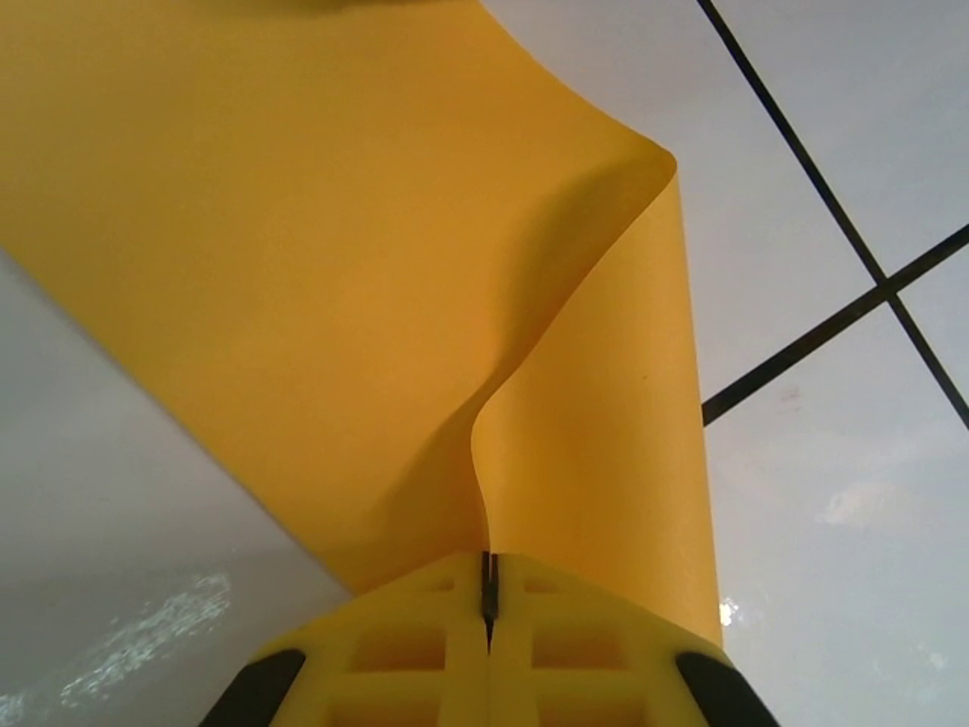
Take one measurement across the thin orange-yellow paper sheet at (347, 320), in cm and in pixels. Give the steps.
Actual size ~ 10.5 cm
Edges: (76, 320), (689, 320)
Apparent size = 689 - 76 = 613 px
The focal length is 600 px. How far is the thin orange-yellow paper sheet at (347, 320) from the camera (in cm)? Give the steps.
Depth = focal length * actual size / apparent size = 600 * 10.5 / 613 = 10.3 cm
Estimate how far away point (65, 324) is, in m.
0.090
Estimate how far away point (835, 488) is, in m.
0.120
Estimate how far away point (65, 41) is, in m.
0.099
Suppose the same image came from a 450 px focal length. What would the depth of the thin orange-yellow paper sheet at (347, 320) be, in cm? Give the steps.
Depth = focal length * actual size / apparent size = 450 * 10.5 / 613 = 7.7 cm
